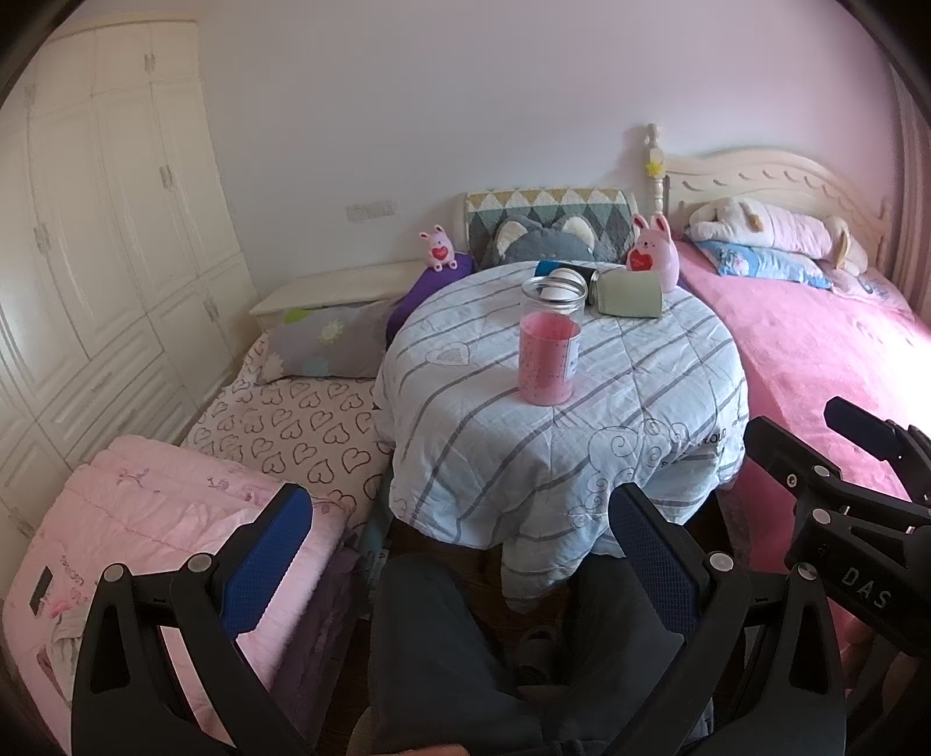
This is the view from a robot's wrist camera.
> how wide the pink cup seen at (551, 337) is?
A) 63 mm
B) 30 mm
A
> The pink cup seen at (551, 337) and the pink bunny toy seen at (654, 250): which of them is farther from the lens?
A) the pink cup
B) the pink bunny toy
B
